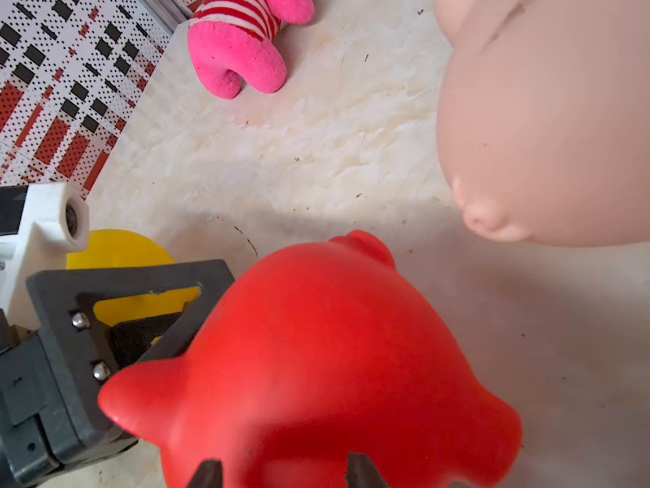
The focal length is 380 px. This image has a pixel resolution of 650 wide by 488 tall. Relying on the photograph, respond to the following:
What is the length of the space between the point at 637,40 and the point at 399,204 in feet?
0.449

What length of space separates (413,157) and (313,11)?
0.205 metres

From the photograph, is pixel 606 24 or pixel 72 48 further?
pixel 72 48

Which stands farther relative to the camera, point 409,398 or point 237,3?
point 237,3

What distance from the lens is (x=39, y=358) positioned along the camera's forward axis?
132 mm

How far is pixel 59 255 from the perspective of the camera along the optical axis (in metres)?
0.196

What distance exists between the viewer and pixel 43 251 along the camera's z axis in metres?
0.185

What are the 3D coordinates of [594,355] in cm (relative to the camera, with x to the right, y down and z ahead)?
(10.8, 4.3, 16.6)

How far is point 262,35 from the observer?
1.164 feet

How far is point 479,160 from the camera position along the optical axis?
0.149 metres

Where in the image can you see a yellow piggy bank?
(116,251)

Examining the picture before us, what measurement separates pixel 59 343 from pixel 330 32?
0.347m

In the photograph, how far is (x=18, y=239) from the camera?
0.176 m

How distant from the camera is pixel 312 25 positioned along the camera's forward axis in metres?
0.400

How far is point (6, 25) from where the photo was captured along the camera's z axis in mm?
495

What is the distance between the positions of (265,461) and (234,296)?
45 millimetres

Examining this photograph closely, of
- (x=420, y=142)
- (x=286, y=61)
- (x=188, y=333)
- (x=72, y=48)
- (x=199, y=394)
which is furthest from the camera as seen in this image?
(x=72, y=48)

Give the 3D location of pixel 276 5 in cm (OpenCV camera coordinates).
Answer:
(-4.8, -20.7, 36.7)
